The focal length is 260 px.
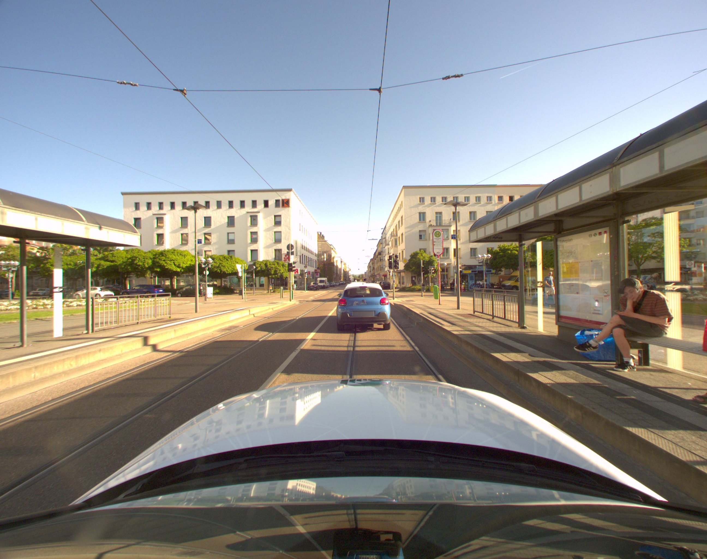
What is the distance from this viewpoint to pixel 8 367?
12.9 feet

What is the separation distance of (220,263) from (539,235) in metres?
37.6

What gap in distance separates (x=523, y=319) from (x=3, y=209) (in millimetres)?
11797

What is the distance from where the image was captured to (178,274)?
1526 inches

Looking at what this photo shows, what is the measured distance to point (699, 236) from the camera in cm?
5298

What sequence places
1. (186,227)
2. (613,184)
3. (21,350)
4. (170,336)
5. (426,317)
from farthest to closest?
(186,227) → (426,317) → (170,336) → (21,350) → (613,184)

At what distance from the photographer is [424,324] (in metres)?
8.18

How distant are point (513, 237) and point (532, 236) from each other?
49 cm

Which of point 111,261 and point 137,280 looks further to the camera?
point 137,280

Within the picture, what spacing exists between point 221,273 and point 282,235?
42.3 feet

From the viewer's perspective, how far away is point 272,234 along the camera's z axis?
154ft

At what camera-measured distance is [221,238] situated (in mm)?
47040

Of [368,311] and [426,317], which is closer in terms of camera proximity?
[368,311]

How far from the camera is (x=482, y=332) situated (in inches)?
233

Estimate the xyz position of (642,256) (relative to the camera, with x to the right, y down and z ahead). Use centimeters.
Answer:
(5703, -415, 5308)

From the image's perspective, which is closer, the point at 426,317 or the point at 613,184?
the point at 613,184

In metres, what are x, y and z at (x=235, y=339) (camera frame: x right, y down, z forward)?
(-3.33, 1.64, 7.17)

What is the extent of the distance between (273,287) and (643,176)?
138ft

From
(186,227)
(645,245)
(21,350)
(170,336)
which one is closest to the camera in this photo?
(21,350)

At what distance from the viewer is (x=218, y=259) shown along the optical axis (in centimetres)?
3617

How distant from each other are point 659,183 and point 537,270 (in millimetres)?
2769

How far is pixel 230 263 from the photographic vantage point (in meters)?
36.8

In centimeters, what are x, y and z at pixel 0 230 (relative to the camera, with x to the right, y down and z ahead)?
(-709, -93, 525)
